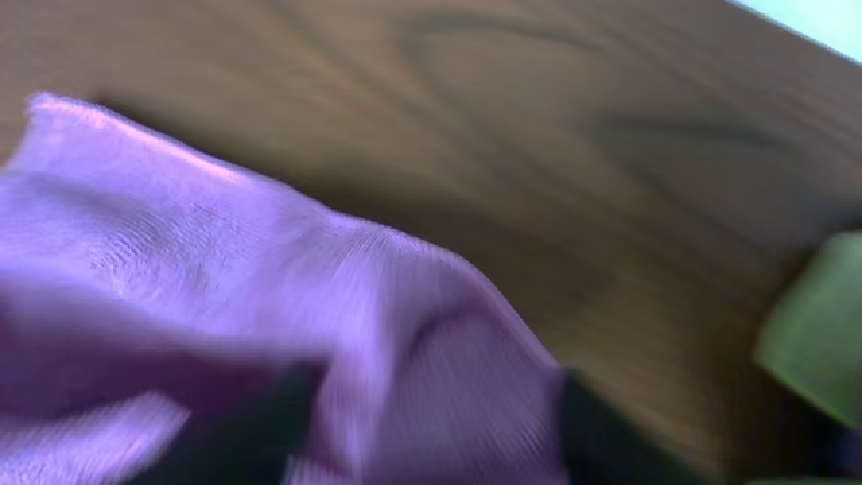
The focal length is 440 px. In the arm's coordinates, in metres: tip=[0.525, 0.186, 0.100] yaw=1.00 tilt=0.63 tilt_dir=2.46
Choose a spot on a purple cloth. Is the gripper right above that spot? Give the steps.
Purple cloth: at (190, 280)
Going straight down, the gripper lands at: (411, 366)
Offset right in the picture ~ -0.092 m
Offset up in the picture ~ 0.035 m
Picture right, in the arm's axes = (cos(yaw), sin(yaw)) = (cos(1.00), sin(1.00)) = (0.540, 0.841)
Picture up, in the arm's axes = (-sin(yaw), cos(yaw)) = (-0.841, 0.540)
Move = offset right * picture right + offset up * picture up = -0.092 * (0.540, 0.841) + 0.035 * (-0.841, 0.540) = (-0.079, -0.058) m
Target = tip + move = (0.525, 0.186) + (-0.079, -0.058) = (0.446, 0.128) m
Distance to move = sqrt((-0.079)**2 + (-0.058)**2) = 0.098 m
Lined up (within 0.02 m)? 0.098 >= 0.02, so no
